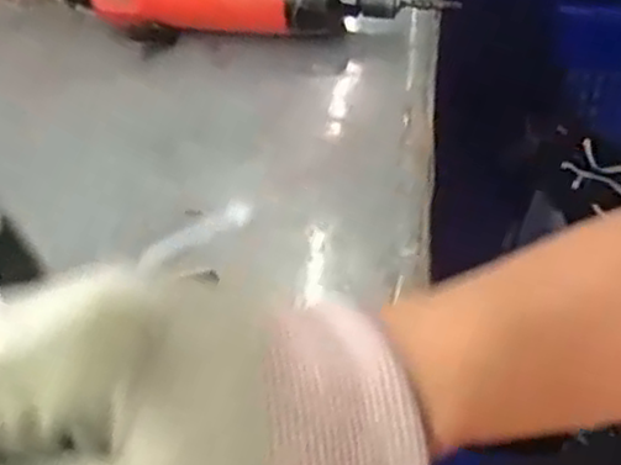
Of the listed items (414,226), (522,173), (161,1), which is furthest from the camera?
(522,173)

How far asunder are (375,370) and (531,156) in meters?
1.078

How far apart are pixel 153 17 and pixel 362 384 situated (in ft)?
1.185

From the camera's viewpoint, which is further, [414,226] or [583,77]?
[583,77]

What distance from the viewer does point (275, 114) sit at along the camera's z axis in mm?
527

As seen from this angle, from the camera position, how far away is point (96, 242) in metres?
0.529

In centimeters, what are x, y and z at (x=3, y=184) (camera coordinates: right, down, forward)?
(-18.1, -2.9, 55.3)

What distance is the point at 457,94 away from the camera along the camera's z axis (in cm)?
124.1

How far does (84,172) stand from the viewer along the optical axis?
1.773ft

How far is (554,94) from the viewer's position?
3.970ft

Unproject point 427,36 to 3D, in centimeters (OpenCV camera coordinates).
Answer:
(7.0, -11.8, 54.0)

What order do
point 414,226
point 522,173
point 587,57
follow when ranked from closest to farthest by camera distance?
point 414,226 < point 587,57 < point 522,173

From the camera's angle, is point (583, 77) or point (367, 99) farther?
point (583, 77)

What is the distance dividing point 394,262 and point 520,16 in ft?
2.477

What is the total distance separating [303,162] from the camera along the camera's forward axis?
0.514 meters

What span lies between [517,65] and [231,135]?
0.754m

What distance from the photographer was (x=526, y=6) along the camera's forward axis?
1124 mm

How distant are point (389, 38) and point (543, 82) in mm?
699

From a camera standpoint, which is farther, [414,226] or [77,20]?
[77,20]

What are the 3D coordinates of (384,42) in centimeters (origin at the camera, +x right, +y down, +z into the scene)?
(4.6, -11.8, 56.1)

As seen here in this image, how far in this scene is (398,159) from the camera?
0.512 metres

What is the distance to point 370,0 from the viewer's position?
1.740 ft

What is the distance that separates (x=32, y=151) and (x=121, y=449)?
37.0 cm
